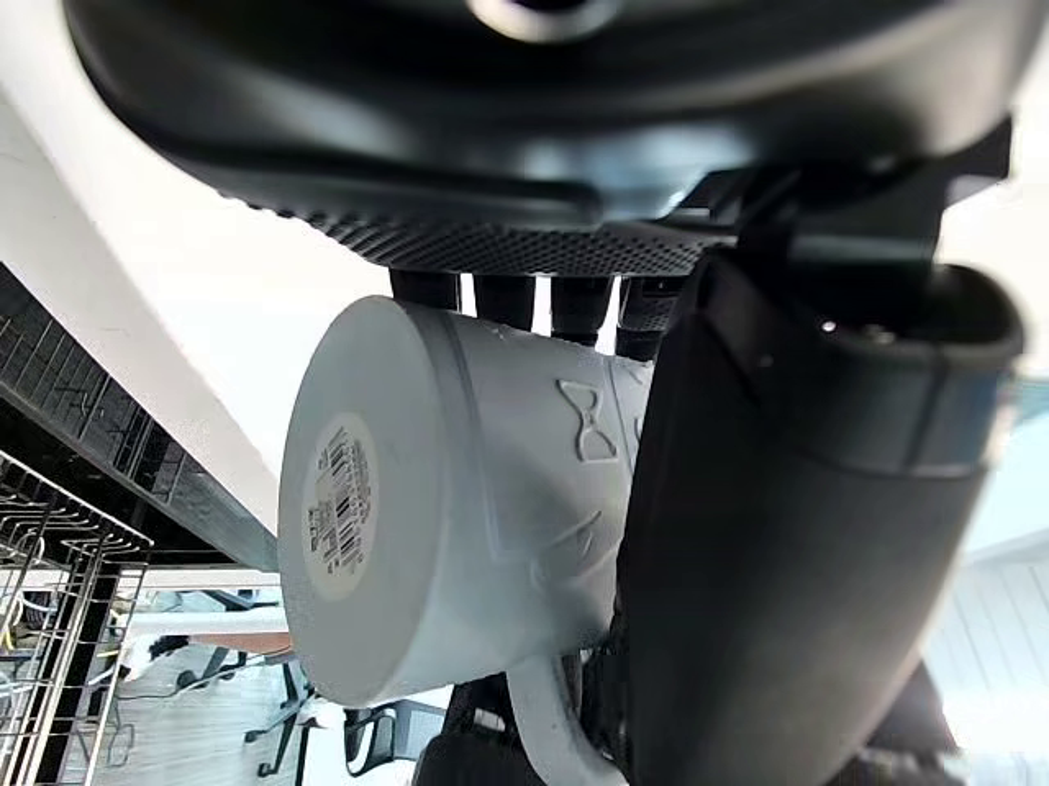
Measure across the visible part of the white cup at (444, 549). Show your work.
Real size ≈ 6.2 cm
Edge pixels: (421, 691), (483, 321)
Apparent size = √((483 − 421)² + (691 − 321)²) = 375 px
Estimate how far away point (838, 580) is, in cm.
4.8
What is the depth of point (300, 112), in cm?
4.2
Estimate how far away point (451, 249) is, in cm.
7.4
